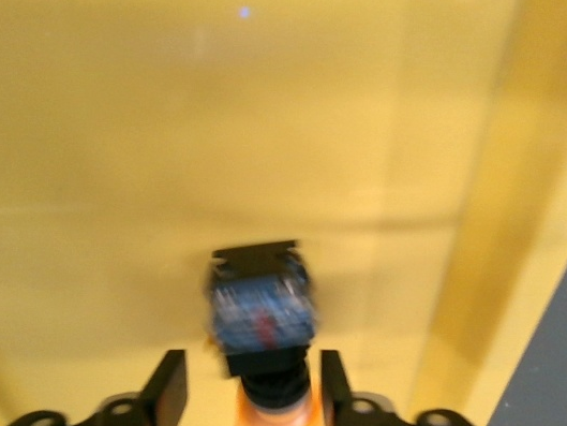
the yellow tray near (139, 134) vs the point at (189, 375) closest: the yellow tray near (139, 134)
